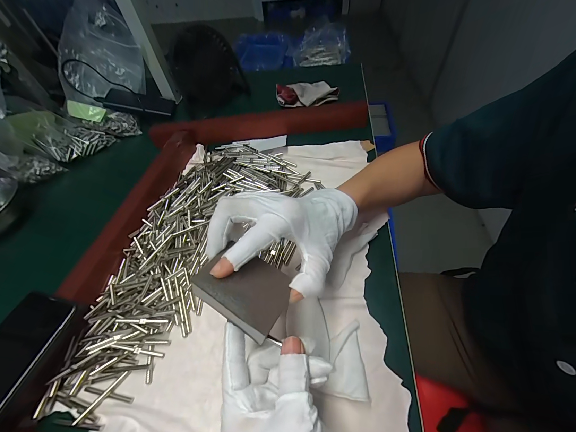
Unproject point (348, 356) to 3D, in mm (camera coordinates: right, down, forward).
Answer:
(58, 133, 235)

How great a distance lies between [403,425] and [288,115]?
1.422 feet

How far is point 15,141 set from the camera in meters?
0.418

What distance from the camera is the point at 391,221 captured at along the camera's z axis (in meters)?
0.327

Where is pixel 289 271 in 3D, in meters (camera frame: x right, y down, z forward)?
(0.002, 0.068, 0.303)

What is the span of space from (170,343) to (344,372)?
0.598 feet

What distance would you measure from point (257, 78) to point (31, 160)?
462mm

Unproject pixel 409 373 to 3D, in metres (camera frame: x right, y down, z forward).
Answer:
(0.110, 0.142, 0.224)

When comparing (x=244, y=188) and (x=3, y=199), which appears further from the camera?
(x=3, y=199)

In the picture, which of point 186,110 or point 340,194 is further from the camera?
point 186,110

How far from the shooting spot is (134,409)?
23.1 cm

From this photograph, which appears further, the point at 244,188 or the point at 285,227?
the point at 244,188

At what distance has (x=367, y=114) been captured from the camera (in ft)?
1.394

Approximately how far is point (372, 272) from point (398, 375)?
0.100 m

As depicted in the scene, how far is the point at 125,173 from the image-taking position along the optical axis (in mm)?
524

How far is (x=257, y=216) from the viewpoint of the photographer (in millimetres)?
200

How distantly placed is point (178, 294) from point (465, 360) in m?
0.457

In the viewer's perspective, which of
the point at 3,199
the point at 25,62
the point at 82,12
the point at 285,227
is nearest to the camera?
the point at 285,227

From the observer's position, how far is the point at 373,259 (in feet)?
0.969

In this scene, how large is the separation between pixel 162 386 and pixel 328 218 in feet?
0.757

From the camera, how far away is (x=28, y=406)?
9.37 inches

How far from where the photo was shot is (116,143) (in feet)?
1.675

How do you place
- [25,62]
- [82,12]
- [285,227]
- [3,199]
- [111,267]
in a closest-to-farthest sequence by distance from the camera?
[285,227] < [111,267] < [3,199] < [82,12] < [25,62]
